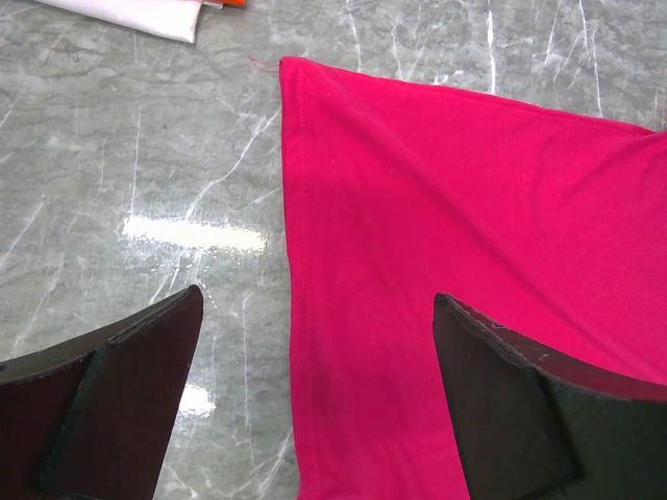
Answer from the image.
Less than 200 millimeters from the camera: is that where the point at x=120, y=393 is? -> Yes
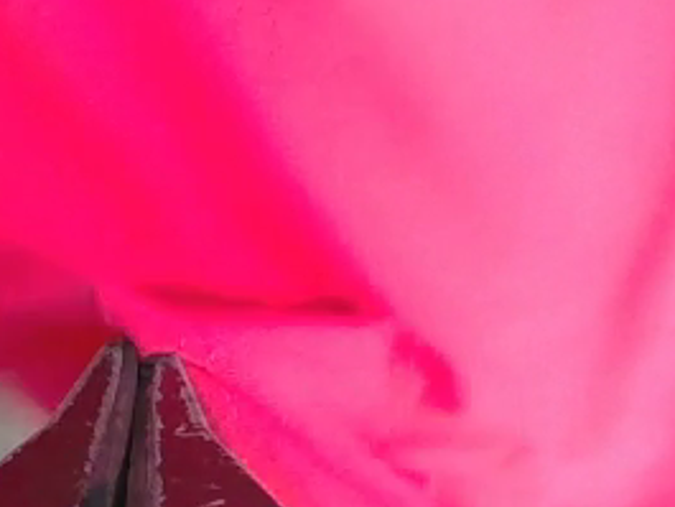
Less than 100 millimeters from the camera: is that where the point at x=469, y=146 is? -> No
